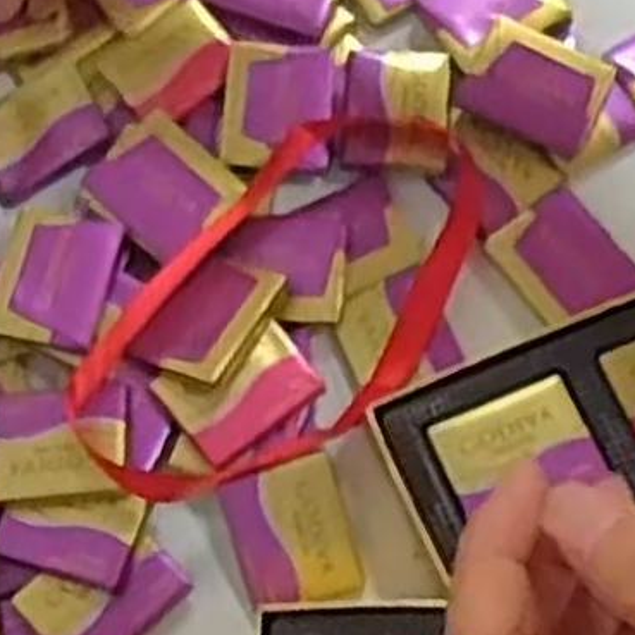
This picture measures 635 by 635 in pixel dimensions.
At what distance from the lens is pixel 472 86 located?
0.402m

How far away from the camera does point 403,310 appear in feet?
1.265

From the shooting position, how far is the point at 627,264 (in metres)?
0.387

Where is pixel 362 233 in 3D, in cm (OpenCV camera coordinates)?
(1.3, -2.5, 39.5)

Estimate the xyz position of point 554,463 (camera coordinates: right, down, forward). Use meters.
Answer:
(0.062, 0.038, 0.346)

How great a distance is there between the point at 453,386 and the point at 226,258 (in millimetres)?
77

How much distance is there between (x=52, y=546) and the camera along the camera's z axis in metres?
0.360

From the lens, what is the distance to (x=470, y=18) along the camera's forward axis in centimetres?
40.8

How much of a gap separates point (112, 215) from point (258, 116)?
5.4 centimetres

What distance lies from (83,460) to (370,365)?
0.281 ft

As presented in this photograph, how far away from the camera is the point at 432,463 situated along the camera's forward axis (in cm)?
34.8

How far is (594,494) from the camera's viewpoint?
253mm

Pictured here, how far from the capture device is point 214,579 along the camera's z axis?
36.8cm

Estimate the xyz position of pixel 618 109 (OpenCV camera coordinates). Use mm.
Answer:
(92, -63, 403)

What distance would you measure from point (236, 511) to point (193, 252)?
74mm

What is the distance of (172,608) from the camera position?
36.4 centimetres

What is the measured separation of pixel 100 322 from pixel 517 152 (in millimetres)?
134

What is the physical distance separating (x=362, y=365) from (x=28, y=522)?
103mm
